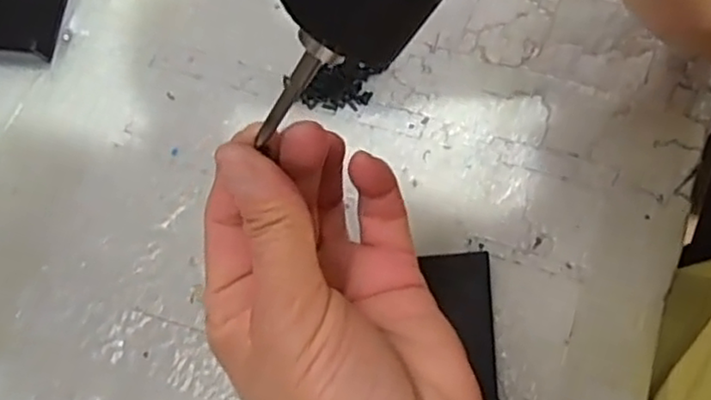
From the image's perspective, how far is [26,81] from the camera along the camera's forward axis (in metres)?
0.382

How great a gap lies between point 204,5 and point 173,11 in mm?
18

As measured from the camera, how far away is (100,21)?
1.293ft

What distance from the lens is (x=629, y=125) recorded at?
0.347 m

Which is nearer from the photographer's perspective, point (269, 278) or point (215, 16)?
point (269, 278)

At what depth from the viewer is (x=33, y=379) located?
12.52 inches

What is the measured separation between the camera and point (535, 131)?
13.68 inches

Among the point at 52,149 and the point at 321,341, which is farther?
the point at 52,149

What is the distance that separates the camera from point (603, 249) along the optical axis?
12.72 inches

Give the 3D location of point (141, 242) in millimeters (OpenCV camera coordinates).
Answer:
(-107, 21, 343)

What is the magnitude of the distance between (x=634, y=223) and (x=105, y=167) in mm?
268

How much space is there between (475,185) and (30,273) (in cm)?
22.5

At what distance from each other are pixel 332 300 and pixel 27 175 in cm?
24.6

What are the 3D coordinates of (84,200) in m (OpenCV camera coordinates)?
(-0.140, 0.001, 0.355)

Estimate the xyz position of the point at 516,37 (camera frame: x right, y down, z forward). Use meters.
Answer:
(0.087, -0.087, 0.370)

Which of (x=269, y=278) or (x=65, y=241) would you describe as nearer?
(x=269, y=278)

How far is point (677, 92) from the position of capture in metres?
0.353

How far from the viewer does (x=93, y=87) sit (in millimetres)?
378

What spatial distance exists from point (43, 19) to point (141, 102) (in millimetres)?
70

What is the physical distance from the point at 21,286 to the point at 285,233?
21.0cm

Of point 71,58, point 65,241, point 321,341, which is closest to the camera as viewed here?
point 321,341

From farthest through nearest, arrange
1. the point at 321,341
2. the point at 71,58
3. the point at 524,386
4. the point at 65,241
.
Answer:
the point at 71,58, the point at 65,241, the point at 524,386, the point at 321,341

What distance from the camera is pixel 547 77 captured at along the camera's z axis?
0.358 m
